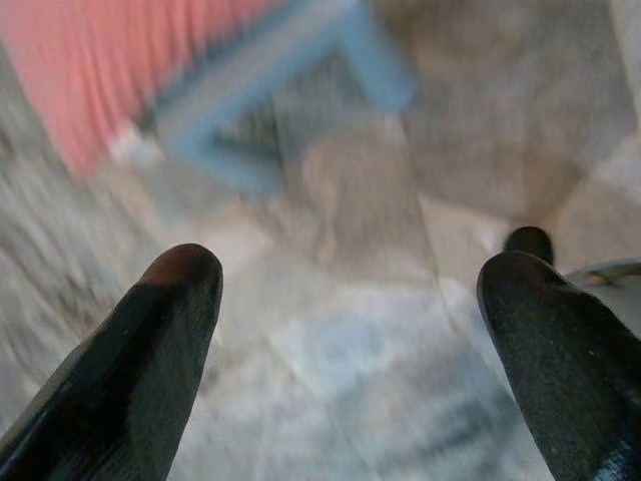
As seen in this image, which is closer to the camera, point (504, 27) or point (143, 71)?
point (143, 71)

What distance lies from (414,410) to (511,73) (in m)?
0.552

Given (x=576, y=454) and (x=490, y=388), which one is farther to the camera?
(x=490, y=388)

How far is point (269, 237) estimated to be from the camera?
0.740 meters

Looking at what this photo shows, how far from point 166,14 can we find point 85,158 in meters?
0.168

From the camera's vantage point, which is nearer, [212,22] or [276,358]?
[212,22]

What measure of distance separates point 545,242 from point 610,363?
602 millimetres

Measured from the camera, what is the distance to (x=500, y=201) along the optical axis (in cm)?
61.7

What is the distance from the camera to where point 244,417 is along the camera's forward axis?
30.86 inches

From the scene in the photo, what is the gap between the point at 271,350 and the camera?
0.754 meters

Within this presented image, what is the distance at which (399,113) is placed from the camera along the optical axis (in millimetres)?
654

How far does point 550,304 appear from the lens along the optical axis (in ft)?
0.246

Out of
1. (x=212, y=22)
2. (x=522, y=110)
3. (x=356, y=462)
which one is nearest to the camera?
(x=212, y=22)

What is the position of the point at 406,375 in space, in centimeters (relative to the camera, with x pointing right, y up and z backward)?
(13.4, -22.8, -67.6)

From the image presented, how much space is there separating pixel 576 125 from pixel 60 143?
654mm

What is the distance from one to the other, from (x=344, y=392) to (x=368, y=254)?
250mm

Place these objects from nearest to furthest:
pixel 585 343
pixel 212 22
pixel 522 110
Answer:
pixel 585 343, pixel 212 22, pixel 522 110

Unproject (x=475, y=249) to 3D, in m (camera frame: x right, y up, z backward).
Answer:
(0.233, -0.017, -0.631)

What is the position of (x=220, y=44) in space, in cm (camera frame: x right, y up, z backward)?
(-9.5, 17.6, -36.8)

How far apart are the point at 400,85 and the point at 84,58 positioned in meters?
0.393

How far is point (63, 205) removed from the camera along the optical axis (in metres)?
0.893

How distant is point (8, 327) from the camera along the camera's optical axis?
972 mm

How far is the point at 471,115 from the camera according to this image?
2.040 feet
